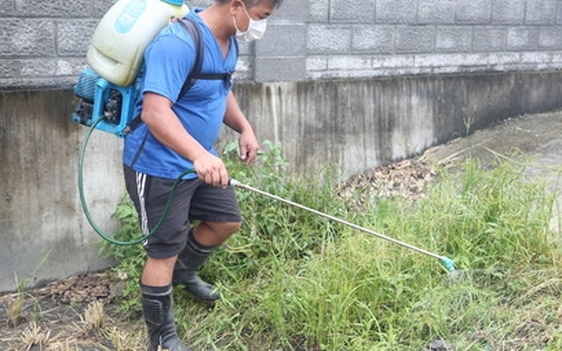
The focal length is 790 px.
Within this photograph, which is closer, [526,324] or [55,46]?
[526,324]

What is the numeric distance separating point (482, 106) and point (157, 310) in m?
5.15

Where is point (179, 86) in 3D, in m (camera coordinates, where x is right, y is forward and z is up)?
(-0.50, 3.88, 0.44)

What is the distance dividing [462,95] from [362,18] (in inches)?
58.8

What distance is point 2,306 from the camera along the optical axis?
5.22m

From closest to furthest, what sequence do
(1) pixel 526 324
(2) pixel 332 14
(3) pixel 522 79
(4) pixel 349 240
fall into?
(1) pixel 526 324
(4) pixel 349 240
(2) pixel 332 14
(3) pixel 522 79

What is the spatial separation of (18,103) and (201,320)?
75.4 inches

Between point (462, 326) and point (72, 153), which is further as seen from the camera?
point (72, 153)

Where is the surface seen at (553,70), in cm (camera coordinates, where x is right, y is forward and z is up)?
(316, 918, 122)

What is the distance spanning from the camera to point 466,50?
27.1 feet

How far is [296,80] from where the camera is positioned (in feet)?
22.5

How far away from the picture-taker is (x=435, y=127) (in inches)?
313

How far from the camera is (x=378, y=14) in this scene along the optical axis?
7.47m

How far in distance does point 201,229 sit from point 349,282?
926mm

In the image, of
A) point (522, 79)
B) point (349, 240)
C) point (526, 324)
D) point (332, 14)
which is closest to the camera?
point (526, 324)

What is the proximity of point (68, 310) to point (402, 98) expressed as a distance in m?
3.92

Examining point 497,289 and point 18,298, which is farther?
point 18,298

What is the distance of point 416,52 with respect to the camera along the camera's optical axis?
25.7 ft

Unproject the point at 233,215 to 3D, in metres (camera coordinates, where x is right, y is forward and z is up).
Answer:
(-0.27, 4.52, -0.23)

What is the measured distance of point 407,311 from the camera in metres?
4.27

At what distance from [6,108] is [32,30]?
22.4 inches

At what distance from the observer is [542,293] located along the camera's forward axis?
433cm

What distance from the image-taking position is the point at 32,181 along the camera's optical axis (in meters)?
5.37
